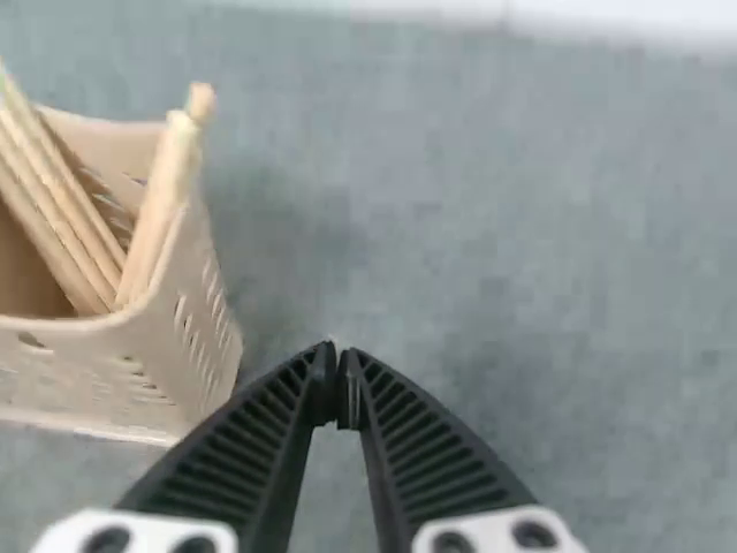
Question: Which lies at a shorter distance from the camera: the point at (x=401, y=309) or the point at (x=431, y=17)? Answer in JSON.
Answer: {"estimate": "point at (x=401, y=309)"}

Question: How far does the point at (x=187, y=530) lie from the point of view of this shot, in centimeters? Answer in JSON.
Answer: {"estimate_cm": 7.2}

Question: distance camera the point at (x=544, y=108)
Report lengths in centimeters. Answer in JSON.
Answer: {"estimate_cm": 47.6}

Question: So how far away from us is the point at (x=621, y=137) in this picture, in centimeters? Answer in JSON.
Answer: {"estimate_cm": 47.2}

